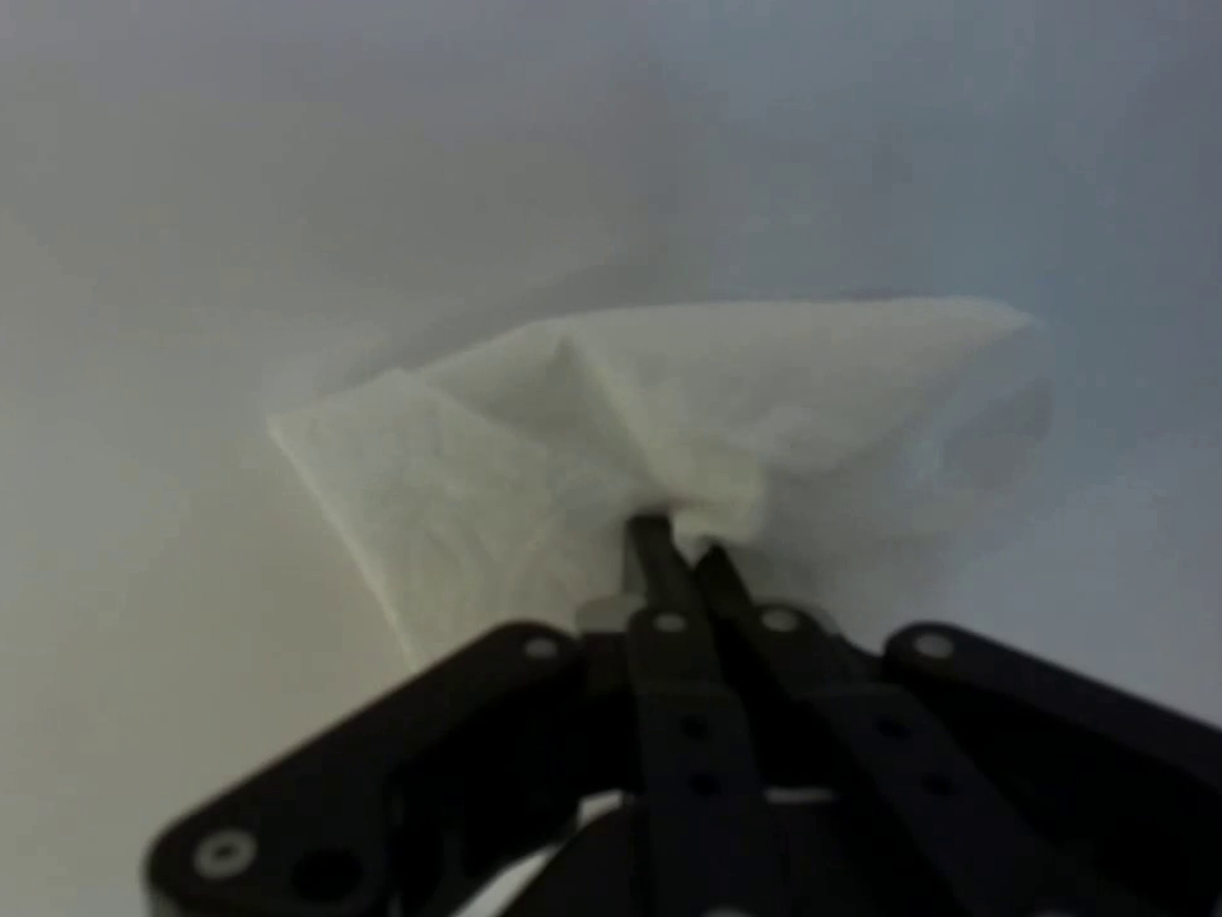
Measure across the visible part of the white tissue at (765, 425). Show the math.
Physical span: about 14.2 cm
Endpoints: (334, 524), (1043, 362)
Span in pixels = sqrt((1043 - 334)^2 + (524 - 362)^2) = 727 px
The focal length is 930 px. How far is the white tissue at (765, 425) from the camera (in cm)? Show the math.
Depth = focal length * physical span / span in pixels = 930 * 14.2 / 727 = 18.2 cm
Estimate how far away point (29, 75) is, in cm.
16.8
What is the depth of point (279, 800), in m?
0.091
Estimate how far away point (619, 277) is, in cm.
18.1
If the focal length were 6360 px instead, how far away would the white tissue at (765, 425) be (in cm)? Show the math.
Depth = focal length * physical span / span in pixels = 6360 * 14.2 / 727 = 124.2 cm
